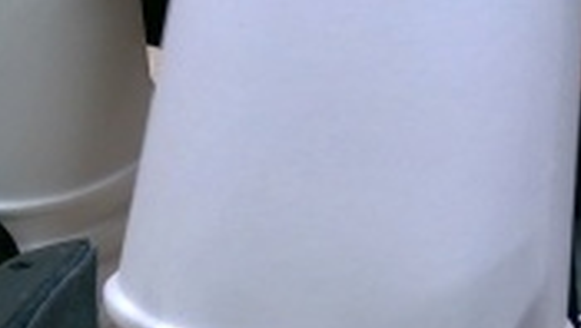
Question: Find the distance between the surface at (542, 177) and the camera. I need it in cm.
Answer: roughly 10.7 cm

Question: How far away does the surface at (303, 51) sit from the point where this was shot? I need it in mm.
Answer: roughly 102 mm

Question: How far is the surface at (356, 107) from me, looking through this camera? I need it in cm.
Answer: roughly 10.0 cm

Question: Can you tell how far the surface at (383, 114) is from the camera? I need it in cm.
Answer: roughly 10.0 cm

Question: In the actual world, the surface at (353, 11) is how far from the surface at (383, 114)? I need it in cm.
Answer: roughly 1.5 cm

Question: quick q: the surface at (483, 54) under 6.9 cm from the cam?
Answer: no

